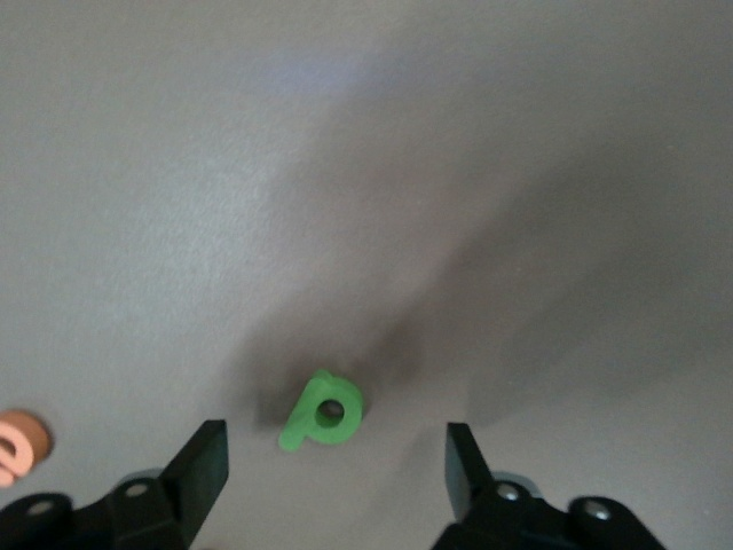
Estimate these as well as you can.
What's the depth of the point at x=568, y=219 in this frame?
A: 57 cm B: 30 cm C: 8 cm D: 16 cm
Answer: D
What's the depth to the point at x=422, y=173?
A: 24 cm B: 15 cm C: 10 cm
Answer: B
At what distance from the camera does the point at x=123, y=363 appear?
A: 7 cm B: 17 cm C: 11 cm D: 4 cm
Answer: B
Compute the depth of the point at x=455, y=182 in camera coordinates.
A: 15 cm B: 11 cm
Answer: A
Please estimate how far the point at x=568, y=219 lies from the point at x=218, y=324.
A: 1 cm B: 13 cm C: 6 cm D: 3 cm
Answer: B
The point at x=489, y=314 is how far from the camera?
A: 16 cm B: 8 cm C: 4 cm
Answer: A
